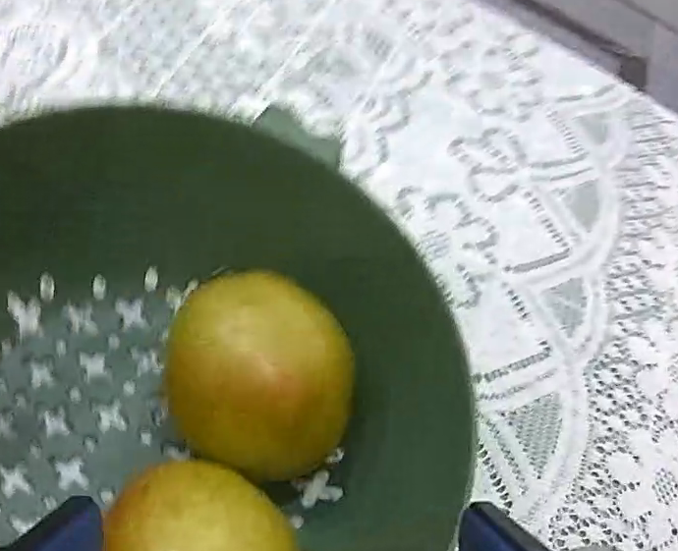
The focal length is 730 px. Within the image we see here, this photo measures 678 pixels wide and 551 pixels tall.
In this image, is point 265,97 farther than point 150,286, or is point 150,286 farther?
point 265,97

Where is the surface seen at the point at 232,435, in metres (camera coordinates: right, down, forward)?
(-0.033, 0.049, 0.222)

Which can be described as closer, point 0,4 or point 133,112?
point 133,112

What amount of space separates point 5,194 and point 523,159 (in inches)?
10.51

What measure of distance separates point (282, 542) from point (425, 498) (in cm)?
4.3

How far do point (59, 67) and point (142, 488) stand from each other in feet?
0.784

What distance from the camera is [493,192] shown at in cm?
36.9

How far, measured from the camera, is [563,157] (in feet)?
1.312

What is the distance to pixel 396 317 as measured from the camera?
232 mm

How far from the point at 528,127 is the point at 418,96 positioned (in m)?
0.067

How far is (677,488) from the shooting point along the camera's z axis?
301mm

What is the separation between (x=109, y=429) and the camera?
0.254m

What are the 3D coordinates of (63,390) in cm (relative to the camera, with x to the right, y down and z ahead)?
(-10.2, 4.2, 25.7)

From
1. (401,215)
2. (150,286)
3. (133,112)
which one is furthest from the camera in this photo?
(401,215)

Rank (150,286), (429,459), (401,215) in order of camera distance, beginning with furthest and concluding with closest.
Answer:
(401,215)
(150,286)
(429,459)

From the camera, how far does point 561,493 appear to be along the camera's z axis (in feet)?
0.934

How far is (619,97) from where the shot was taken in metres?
0.450

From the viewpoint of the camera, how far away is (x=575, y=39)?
49.33 inches

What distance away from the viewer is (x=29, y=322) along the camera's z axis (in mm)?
264

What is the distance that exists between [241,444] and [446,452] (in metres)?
0.063

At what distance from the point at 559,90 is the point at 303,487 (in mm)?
301

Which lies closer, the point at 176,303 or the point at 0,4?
the point at 176,303

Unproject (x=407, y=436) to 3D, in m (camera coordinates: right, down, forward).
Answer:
(0.022, 0.050, 0.225)
